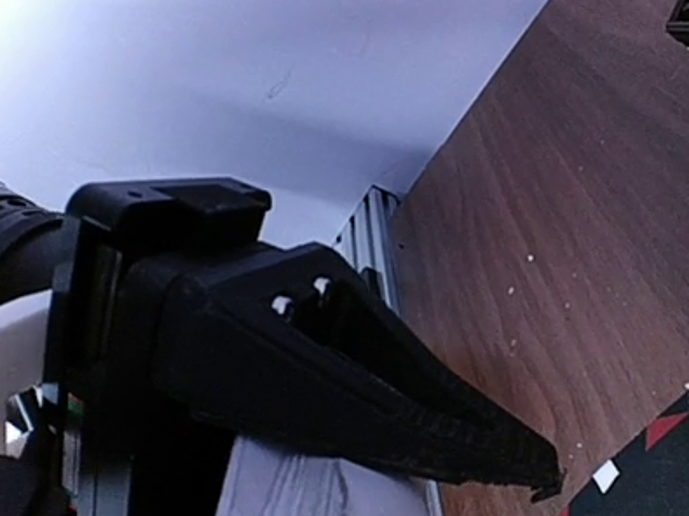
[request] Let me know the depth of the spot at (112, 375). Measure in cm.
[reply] 10.3 cm
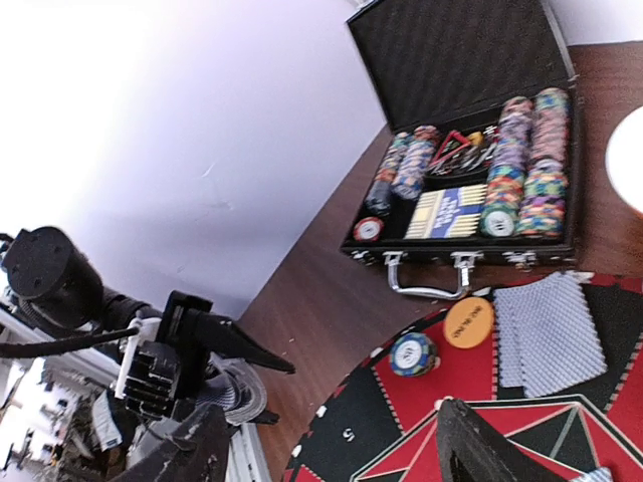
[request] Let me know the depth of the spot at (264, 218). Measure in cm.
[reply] 69.2 cm
